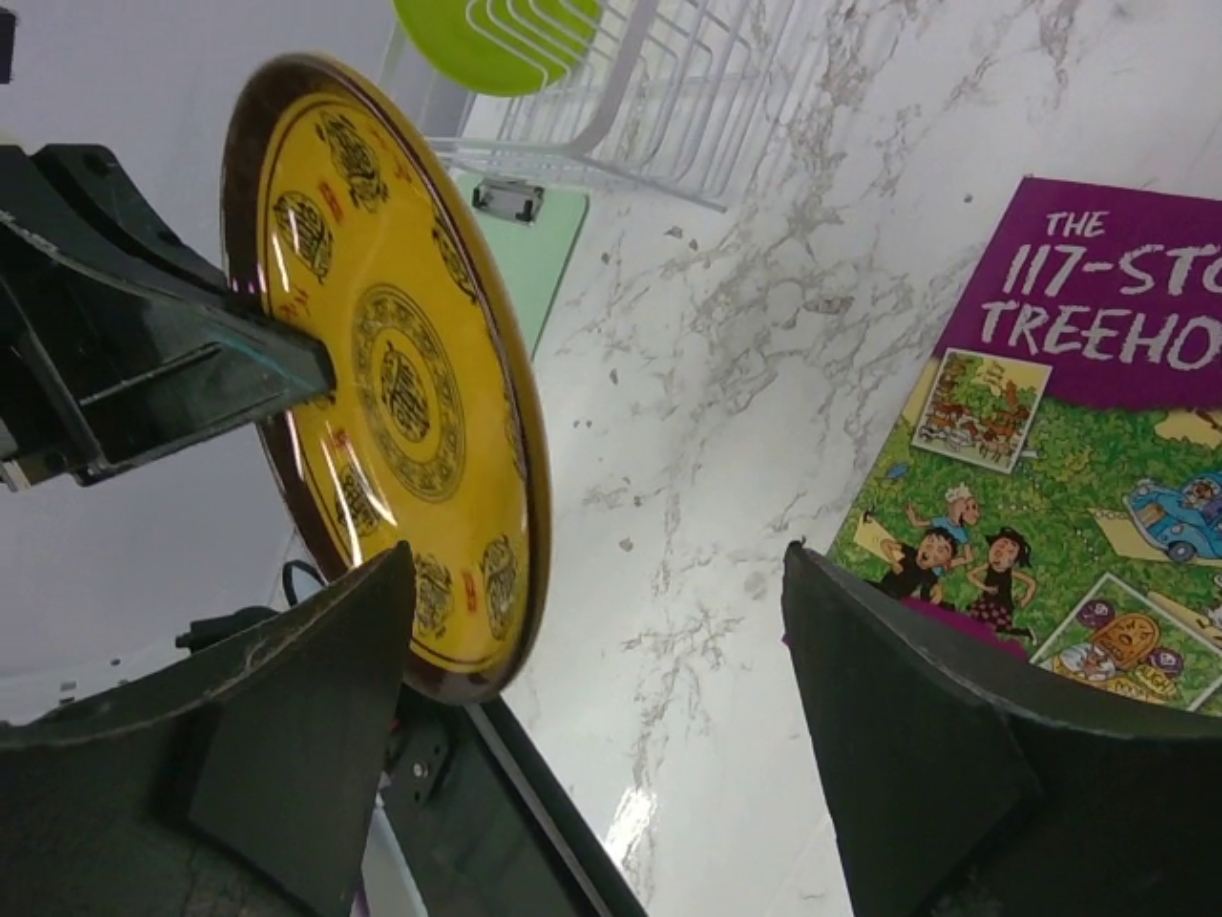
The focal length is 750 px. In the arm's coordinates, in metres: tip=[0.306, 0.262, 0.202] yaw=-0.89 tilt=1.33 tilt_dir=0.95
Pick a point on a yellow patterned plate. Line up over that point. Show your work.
Yellow patterned plate: at (354, 243)
Spot straight below the gripper: (597, 564)
Offset right in the picture: about -0.044 m
Offset up in the picture: about 0.081 m
Picture right, in the arm's axes = (cos(yaw), sin(yaw)) = (cos(-0.89), sin(-0.89)) = (0.629, -0.777)
Picture up, in the arm's axes = (-sin(yaw), cos(yaw)) = (0.777, 0.629)
Move = offset right * picture right + offset up * picture up = -0.044 * (0.629, -0.777) + 0.081 * (0.777, 0.629) = (0.035, 0.085) m
New position = tip + move = (0.306, 0.262) + (0.035, 0.085) = (0.341, 0.347) m
Distance to move = sqrt(0.035^2 + 0.085^2) = 0.092 m
Lined up before the move (within 0.02 m)? 0.092 >= 0.02, so no
